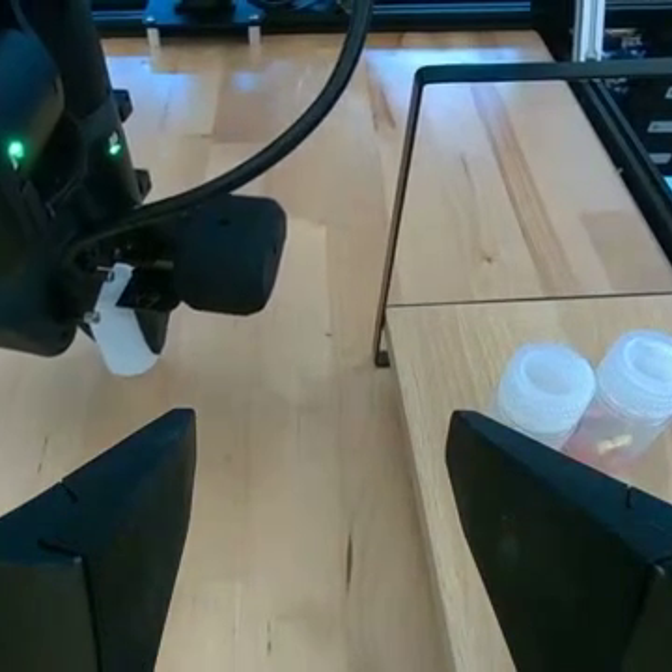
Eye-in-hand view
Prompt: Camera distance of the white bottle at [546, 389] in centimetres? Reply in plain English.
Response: The distance from the camera to the white bottle at [546, 389] is 23 cm.

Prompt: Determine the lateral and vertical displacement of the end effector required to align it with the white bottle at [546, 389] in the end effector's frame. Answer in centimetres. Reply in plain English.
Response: The in-plane displacement from the gripper axis to the white bottle at [546, 389] amounts to 9 cm right and 4 cm down.

